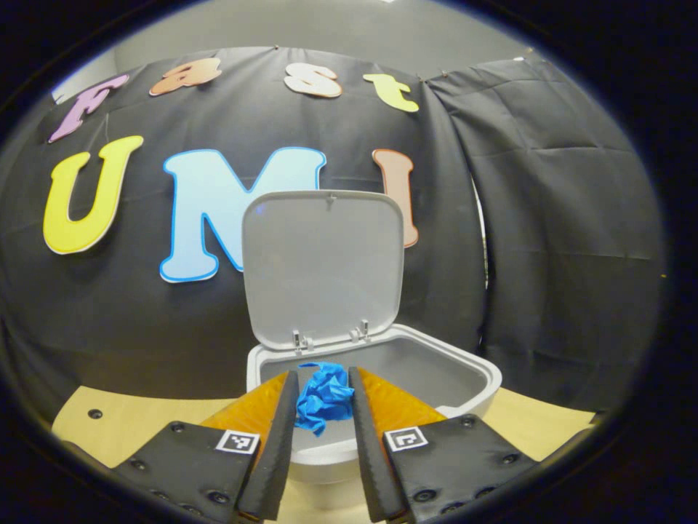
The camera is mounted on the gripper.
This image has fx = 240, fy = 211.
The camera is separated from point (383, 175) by 0.675m.
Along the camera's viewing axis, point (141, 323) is 0.363m out.
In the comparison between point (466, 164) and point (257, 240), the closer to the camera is point (257, 240).
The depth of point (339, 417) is 0.109m.
